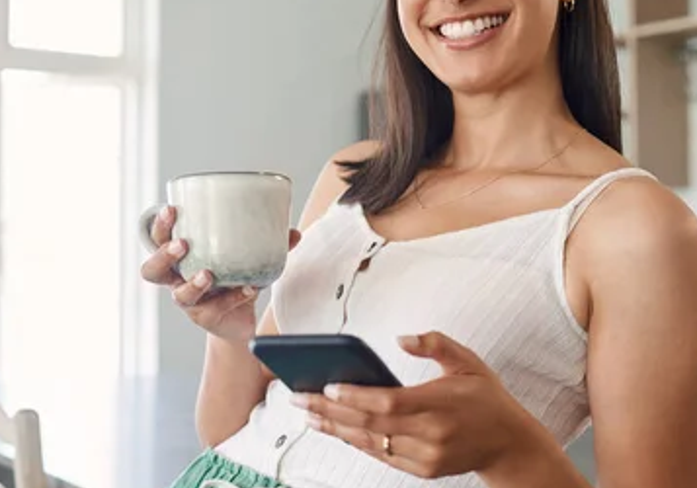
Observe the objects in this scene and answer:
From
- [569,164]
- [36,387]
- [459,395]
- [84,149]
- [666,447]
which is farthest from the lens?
[84,149]

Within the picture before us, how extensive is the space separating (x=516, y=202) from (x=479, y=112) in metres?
0.11

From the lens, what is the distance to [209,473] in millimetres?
1119

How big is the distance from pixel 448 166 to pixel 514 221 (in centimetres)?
18

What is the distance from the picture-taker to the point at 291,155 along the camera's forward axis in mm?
4986

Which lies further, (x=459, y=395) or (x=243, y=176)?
(x=243, y=176)

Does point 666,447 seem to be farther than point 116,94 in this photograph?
No

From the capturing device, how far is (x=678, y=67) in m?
4.43

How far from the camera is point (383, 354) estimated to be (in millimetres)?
1001

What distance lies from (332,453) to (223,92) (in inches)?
153

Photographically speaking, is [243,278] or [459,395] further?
[243,278]

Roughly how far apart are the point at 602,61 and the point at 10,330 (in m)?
3.73

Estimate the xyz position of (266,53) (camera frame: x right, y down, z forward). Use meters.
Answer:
(-0.33, -0.76, 4.91)

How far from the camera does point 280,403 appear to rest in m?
1.10

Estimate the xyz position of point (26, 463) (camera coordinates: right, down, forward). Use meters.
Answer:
(-0.46, 0.32, 1.77)

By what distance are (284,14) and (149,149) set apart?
81cm

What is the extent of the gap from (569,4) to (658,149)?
3369 millimetres

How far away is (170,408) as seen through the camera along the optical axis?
2583 millimetres

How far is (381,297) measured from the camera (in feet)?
3.39

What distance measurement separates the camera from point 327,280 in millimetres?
1104

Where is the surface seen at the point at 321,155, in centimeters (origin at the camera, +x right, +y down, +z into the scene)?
(-11, -37, 506)

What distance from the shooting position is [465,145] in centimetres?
115

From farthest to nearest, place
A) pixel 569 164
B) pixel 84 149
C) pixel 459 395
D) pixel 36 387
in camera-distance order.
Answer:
pixel 84 149 > pixel 36 387 > pixel 569 164 > pixel 459 395
